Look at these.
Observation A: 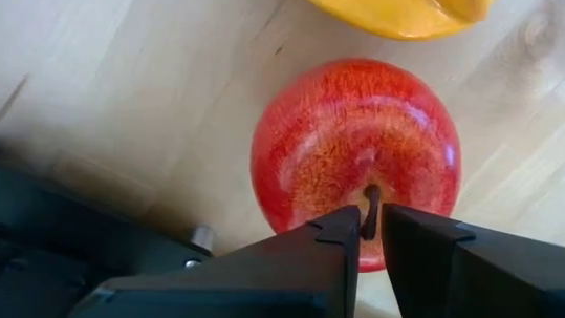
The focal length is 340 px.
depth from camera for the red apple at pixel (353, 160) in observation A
The depth is 107 millimetres.
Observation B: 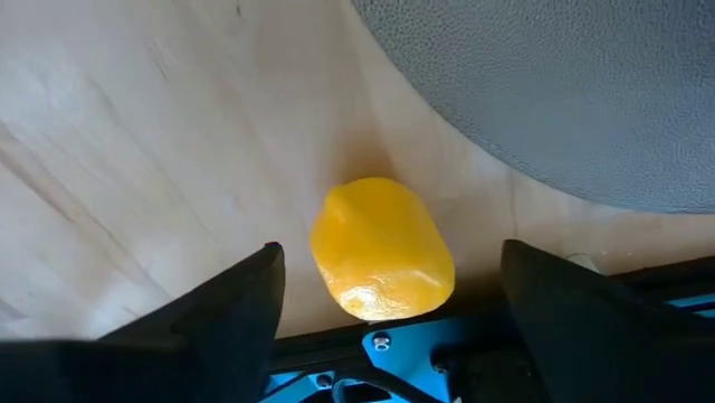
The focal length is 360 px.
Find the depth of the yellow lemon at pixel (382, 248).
I'd say 124 millimetres.
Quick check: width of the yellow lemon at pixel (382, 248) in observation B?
It's about 47 millimetres across.
